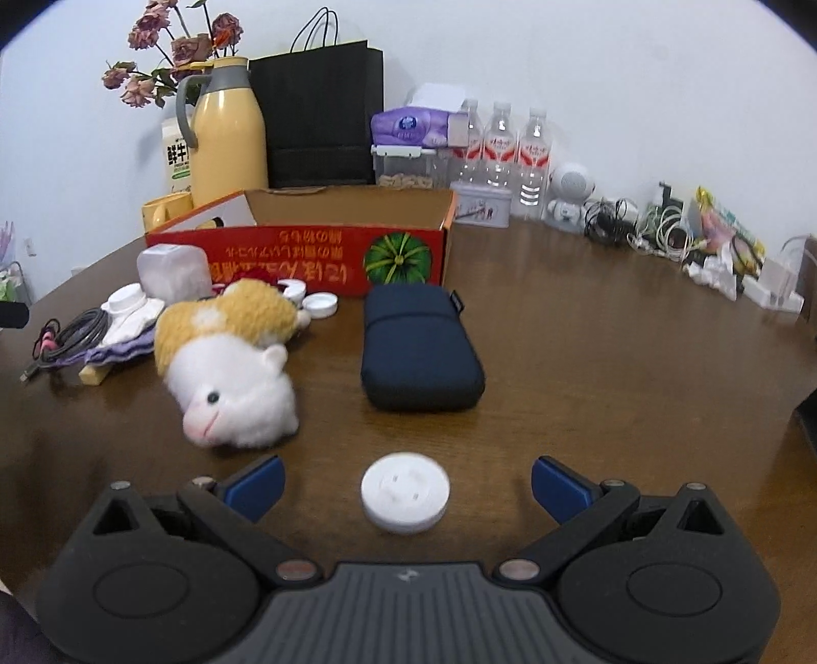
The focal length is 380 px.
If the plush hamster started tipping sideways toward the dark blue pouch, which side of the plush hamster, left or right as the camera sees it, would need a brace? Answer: Right.
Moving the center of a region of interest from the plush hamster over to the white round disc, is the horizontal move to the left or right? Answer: Right.
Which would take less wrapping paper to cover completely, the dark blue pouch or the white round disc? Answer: The white round disc.
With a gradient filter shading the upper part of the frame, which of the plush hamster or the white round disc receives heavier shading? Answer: The plush hamster.
